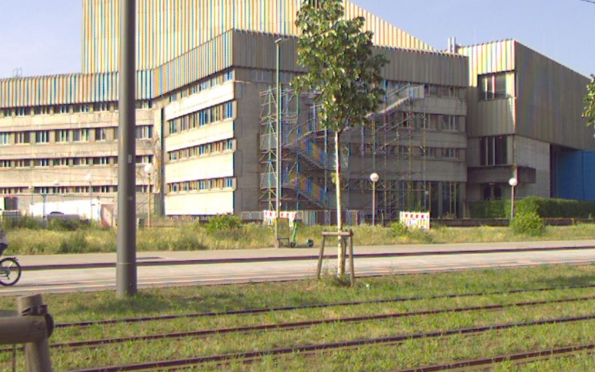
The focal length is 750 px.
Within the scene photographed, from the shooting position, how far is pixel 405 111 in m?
65.6

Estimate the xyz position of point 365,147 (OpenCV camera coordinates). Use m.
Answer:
(5.85, -3.29, 67.95)

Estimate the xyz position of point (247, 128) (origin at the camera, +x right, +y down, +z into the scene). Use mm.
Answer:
(-4172, -4473, 61722)

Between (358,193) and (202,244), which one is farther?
(358,193)

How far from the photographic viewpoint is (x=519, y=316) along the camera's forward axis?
1046cm

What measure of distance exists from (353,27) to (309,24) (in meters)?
0.94

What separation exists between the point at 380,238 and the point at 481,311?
2319 cm

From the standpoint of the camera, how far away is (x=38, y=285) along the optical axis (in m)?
13.0

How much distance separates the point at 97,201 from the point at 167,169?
100ft

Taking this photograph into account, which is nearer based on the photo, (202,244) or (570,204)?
(202,244)

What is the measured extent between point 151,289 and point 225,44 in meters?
50.1

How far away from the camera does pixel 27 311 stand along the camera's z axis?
10.2 metres

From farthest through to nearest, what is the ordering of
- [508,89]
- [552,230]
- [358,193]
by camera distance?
[508,89]
[358,193]
[552,230]

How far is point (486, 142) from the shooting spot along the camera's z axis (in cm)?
8216

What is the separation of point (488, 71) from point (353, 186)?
19.9 metres

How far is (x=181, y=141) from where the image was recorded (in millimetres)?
70560

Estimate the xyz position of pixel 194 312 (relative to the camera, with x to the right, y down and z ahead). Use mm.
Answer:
(-1458, 1711, 10506)

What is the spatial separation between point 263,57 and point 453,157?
21696 mm

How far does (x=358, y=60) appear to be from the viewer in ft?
52.9

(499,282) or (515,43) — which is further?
(515,43)

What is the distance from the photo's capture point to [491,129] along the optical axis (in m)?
76.5

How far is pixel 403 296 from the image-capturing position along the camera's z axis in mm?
12594

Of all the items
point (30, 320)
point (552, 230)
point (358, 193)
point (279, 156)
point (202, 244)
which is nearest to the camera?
point (30, 320)
